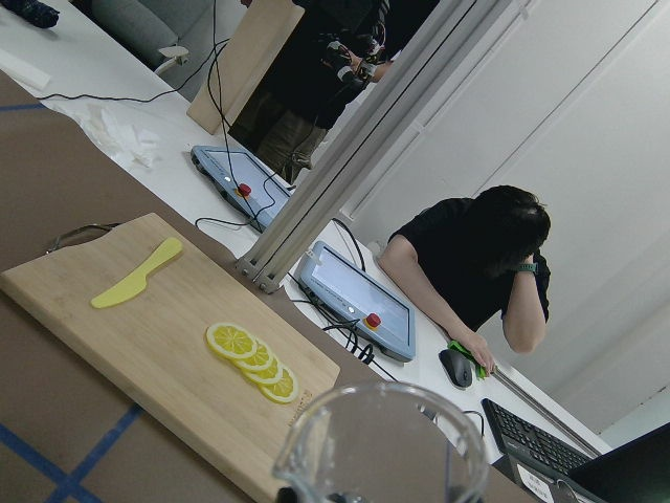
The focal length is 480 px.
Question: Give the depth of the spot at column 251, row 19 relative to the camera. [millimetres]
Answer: I'd say 1187 mm.

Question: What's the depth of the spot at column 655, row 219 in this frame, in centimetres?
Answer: Roughly 237.0 cm from the viewpoint.

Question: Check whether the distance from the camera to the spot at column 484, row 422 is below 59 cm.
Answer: no

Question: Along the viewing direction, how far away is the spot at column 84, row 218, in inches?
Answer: It's about 22.9 in away.

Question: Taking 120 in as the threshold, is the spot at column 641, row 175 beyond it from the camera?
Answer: no

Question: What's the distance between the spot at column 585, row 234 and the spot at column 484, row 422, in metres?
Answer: About 1.744 m apart.

